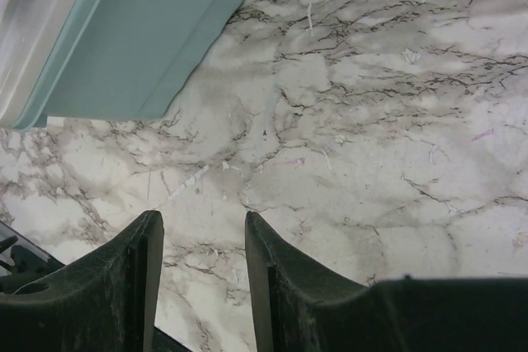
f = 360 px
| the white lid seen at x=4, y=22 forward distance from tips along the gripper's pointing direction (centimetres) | 14.3 |
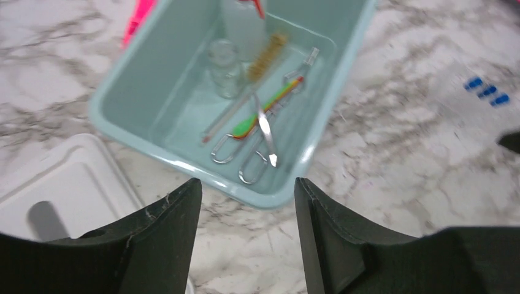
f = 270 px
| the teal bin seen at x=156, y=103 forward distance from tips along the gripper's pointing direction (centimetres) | 18.0 |
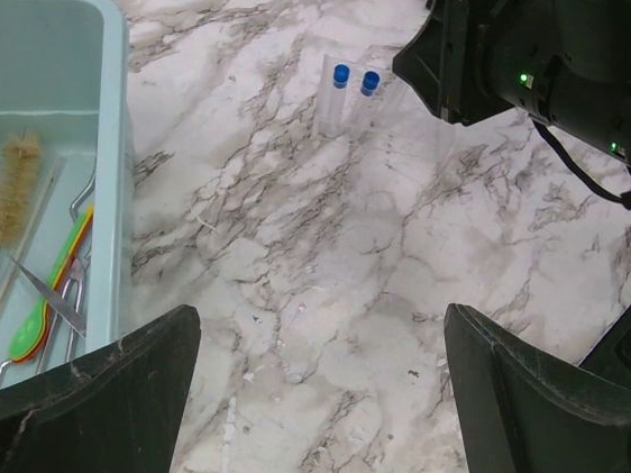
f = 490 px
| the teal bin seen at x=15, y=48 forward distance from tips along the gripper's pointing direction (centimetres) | 24.0 |
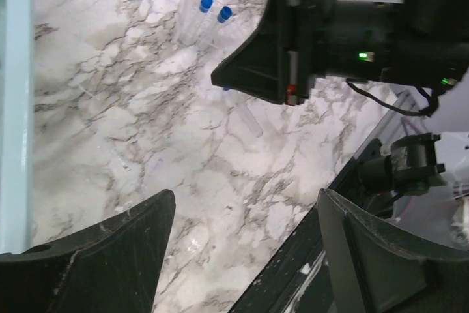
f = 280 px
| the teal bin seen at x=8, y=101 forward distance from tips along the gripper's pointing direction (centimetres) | 4.2 |
